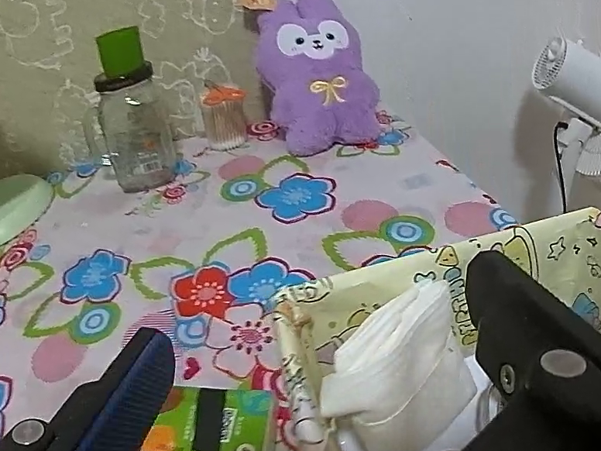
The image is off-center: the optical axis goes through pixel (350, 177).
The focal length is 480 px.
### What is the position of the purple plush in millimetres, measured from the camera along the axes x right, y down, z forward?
[-61, -171, 556]

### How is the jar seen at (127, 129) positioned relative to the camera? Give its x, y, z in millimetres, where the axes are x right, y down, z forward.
[-256, -79, 483]

